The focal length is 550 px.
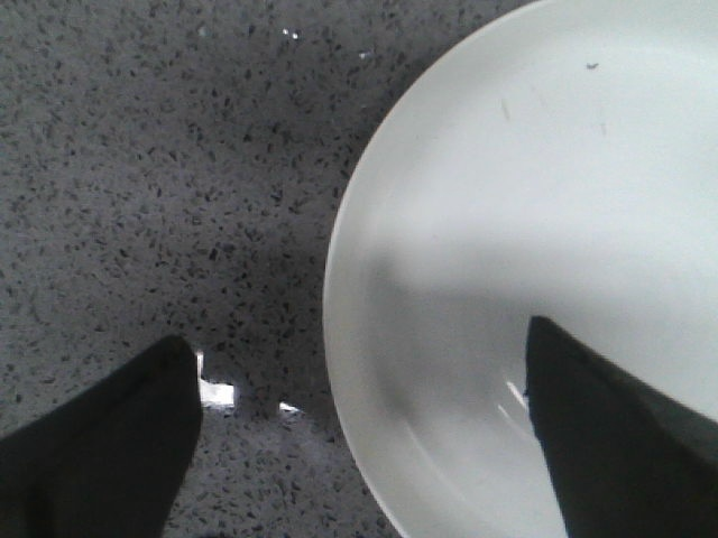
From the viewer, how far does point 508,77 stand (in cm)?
16.2

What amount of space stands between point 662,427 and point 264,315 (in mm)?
118

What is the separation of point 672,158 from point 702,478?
130mm

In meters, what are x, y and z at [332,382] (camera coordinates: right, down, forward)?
(-0.008, 0.040, 0.159)

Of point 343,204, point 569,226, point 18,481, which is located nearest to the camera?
point 18,481

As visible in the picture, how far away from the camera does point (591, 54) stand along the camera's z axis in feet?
0.54

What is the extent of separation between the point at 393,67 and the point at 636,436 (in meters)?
0.13

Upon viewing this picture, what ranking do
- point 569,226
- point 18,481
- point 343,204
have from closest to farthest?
point 18,481
point 343,204
point 569,226

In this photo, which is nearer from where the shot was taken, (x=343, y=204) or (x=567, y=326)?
(x=343, y=204)

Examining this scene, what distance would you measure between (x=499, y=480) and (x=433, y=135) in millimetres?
103

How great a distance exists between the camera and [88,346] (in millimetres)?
167

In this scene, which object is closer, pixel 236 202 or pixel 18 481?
pixel 18 481

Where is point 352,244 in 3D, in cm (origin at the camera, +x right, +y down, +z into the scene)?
(-0.2, 0.0, 15.6)

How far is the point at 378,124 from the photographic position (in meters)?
0.17

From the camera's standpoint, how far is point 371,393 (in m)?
0.17

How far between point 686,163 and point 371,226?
0.10 metres

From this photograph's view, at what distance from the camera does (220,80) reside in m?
0.17

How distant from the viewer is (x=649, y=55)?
164 mm

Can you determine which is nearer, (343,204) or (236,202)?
(343,204)

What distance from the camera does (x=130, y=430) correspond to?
0.08 metres

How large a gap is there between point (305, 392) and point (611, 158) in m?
0.12

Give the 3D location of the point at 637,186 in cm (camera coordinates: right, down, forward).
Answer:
(8.5, -1.8, 16.9)

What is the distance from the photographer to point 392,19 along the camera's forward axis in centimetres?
17.2
